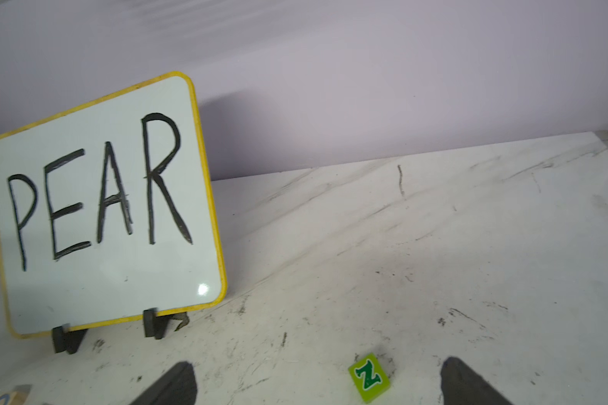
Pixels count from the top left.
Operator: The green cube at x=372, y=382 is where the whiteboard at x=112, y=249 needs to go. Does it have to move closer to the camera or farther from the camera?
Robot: Closer.
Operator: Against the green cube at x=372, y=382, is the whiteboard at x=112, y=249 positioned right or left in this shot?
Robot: Left.
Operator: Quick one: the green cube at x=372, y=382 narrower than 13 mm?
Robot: Nope.
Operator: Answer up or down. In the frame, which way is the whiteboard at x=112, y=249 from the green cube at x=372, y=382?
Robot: Up.
